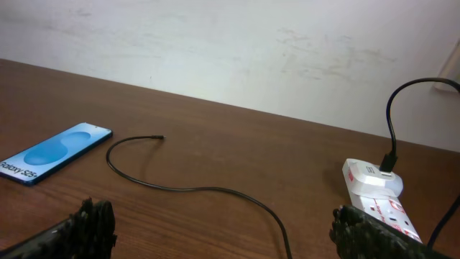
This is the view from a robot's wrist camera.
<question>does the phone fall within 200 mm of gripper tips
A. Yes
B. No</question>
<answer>B</answer>
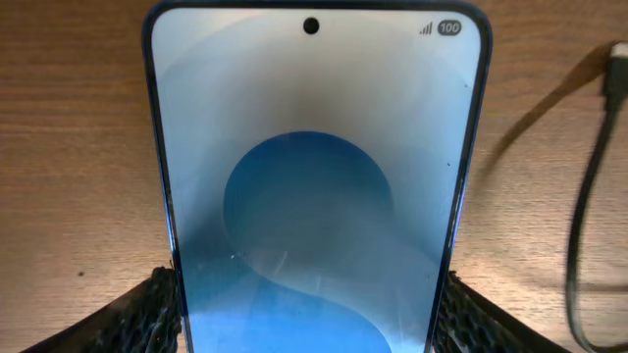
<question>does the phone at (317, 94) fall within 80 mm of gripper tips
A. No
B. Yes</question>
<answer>B</answer>
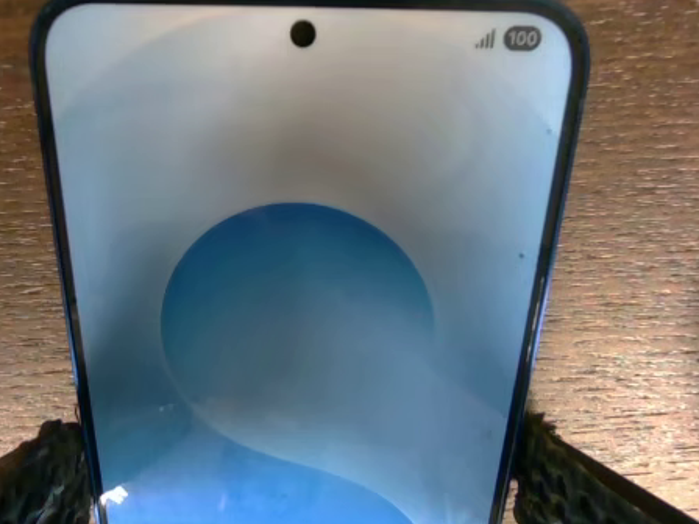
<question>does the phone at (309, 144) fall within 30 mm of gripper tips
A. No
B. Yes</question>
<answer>A</answer>
